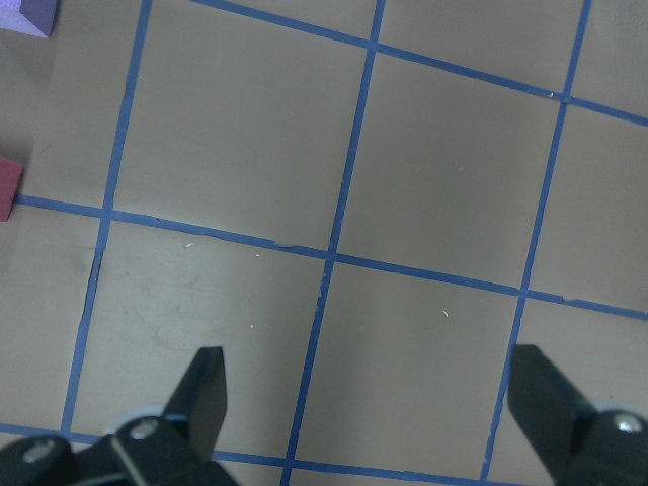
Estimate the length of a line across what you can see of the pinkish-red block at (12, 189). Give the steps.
True size ≈ 5.2 cm
Edge pixels: (12, 161), (12, 212)
Size in the image = 212 − 161 = 51 px
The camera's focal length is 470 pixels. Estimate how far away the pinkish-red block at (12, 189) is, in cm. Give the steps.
Distance from the camera = focal length × true size ÷ size in the image = 470 × 5.2 ÷ 51 = 47.9 cm
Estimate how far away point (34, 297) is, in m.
0.477
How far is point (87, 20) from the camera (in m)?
0.472
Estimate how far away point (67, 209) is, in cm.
47.7
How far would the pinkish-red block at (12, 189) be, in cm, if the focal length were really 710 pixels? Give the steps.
Distance from the camera = focal length × true size ÷ size in the image = 710 × 5.2 ÷ 51 = 72.4 cm
